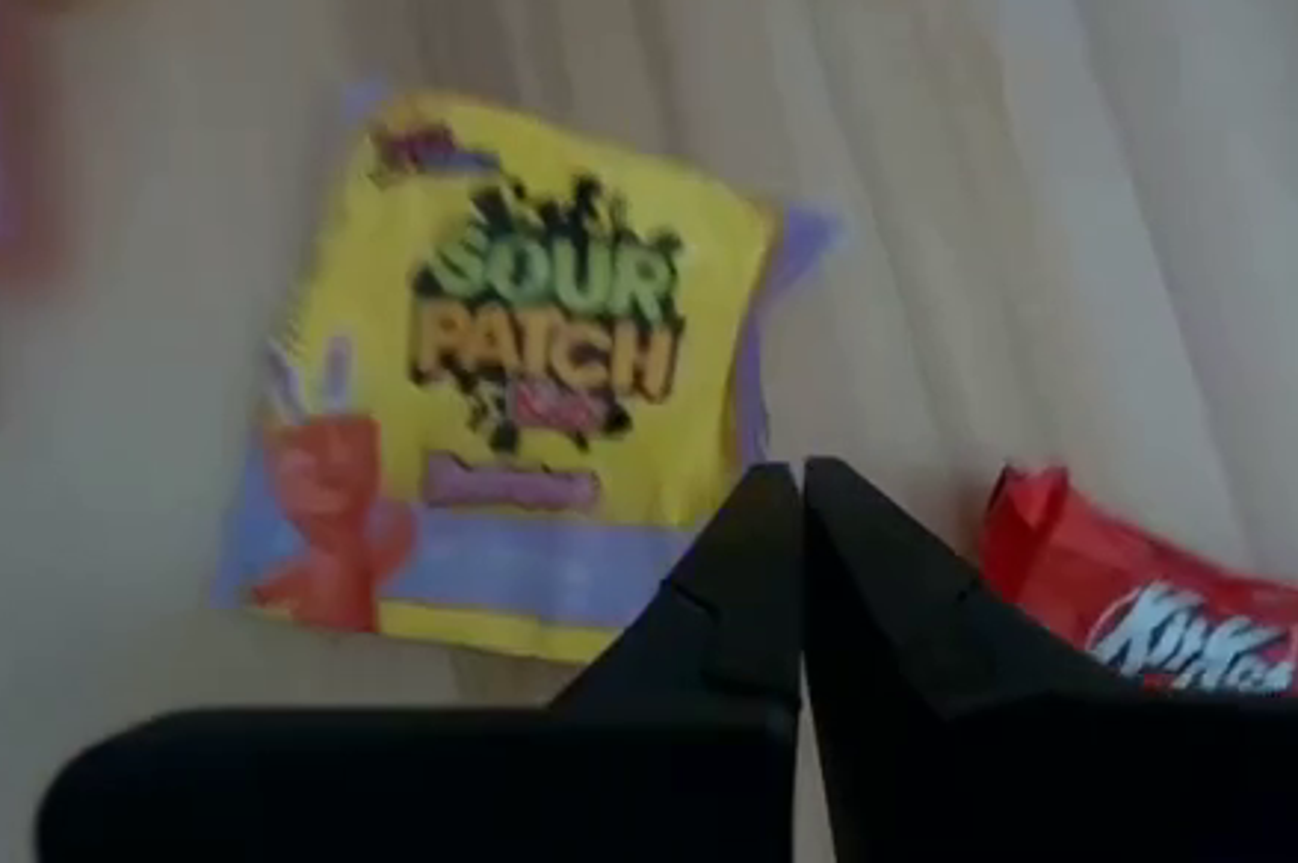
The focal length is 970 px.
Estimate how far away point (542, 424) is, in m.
0.140
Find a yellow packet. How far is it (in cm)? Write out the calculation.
Position in the image: (510, 432)
Edge pixels: (437, 641), (599, 143)
Apparent size = √((599 − 437)² + (641 − 143)²) = 524 px
Physical size ≈ 7.7 cm
Depth = focal length × physical size ÷ apparent size = 970 × 7.7 ÷ 524 = 14.3 cm
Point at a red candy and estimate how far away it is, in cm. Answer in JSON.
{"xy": [1187, 625], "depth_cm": 15.1}
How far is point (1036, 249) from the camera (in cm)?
17.9
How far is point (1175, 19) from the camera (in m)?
0.198
